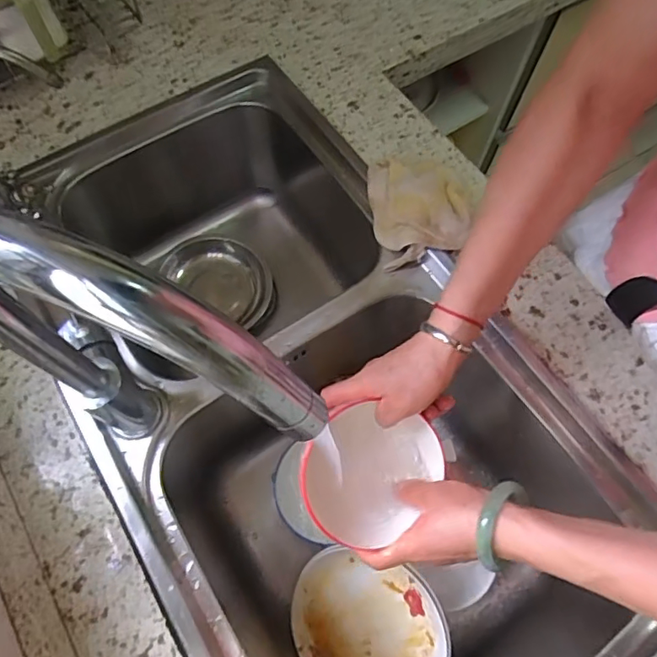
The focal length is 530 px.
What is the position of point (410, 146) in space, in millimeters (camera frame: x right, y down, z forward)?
(98, -221, 629)

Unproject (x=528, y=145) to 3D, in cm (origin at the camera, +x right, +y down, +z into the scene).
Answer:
(14.5, -13.4, 38.2)

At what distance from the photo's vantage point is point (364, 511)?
18.84 inches

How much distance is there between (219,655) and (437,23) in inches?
30.54

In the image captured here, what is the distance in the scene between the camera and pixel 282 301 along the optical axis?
75.1cm

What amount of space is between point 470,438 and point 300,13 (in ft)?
2.032

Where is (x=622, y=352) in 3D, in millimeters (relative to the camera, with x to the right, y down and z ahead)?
(291, 22, 530)

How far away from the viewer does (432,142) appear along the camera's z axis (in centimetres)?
63.1

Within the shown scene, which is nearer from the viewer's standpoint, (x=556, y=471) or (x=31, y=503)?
(x=31, y=503)

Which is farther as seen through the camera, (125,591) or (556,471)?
(556,471)

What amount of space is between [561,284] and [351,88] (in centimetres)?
35.3

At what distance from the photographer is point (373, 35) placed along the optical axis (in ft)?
2.313

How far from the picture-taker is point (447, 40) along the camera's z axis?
0.712 m

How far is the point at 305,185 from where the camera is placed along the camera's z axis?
826 millimetres

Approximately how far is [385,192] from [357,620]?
465 millimetres

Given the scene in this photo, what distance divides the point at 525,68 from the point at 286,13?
522mm

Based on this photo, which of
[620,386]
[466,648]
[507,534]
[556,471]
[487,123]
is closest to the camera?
[507,534]

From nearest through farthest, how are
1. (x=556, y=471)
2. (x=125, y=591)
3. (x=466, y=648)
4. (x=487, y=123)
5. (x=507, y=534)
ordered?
(x=507, y=534)
(x=125, y=591)
(x=466, y=648)
(x=556, y=471)
(x=487, y=123)

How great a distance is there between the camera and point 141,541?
0.449m

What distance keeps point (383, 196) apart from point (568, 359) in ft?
0.829

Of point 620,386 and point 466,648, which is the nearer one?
point 620,386

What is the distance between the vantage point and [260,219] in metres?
0.791

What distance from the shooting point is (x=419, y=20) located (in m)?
0.717
